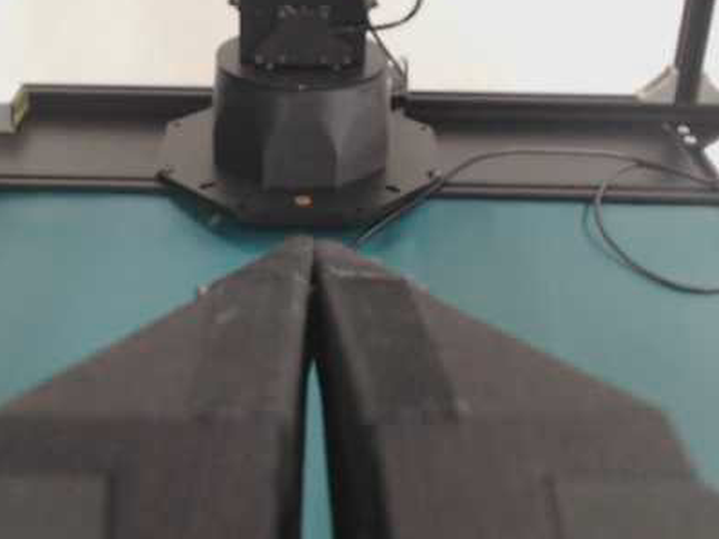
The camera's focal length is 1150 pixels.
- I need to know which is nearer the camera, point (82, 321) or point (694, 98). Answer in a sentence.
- The nearer one is point (82, 321).
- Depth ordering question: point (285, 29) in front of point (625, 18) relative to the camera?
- yes
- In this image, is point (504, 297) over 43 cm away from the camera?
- yes
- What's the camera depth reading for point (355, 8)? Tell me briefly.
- 74.2 cm from the camera.
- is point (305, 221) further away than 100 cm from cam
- no
